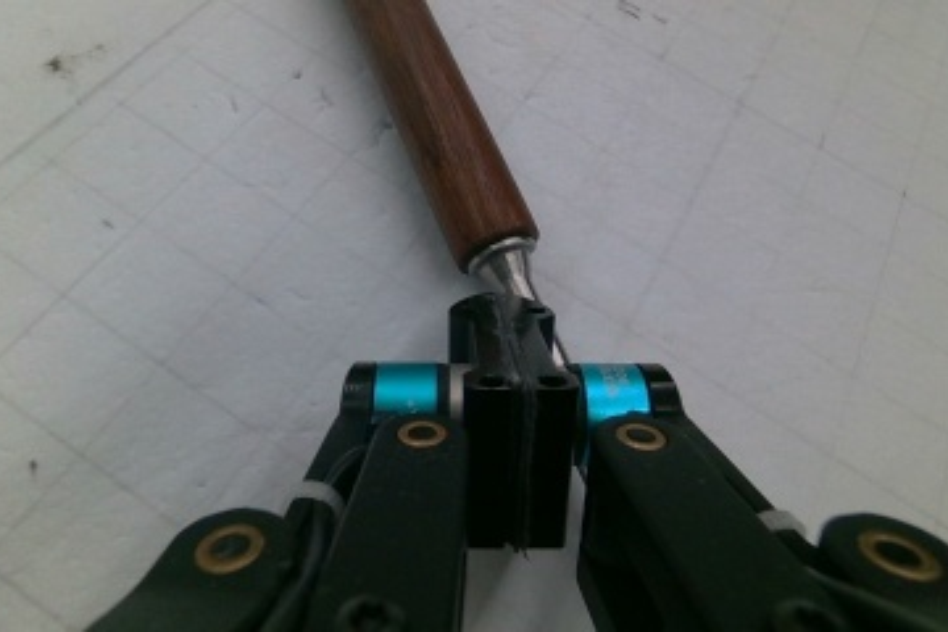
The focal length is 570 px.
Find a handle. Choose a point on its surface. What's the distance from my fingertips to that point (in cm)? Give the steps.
Where the fingertips would meet: at (488, 353), depth ≈ 11.4 cm
Handle: at (443, 135), depth ≈ 9.6 cm
Forward = object depth - fingertip depth = 9.6 - 11.4 = -1.8 cm
Right of the fingertips ≈ -0.9 cm
Down from the fingertips ≈ -3.8 cm
Distance = √(forward² + right² + down²) = √((-1.8)² + (-0.9)² + (-3.8)²) = 4.3 cm
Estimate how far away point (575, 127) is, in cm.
14.0
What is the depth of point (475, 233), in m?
0.092
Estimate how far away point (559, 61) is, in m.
0.149
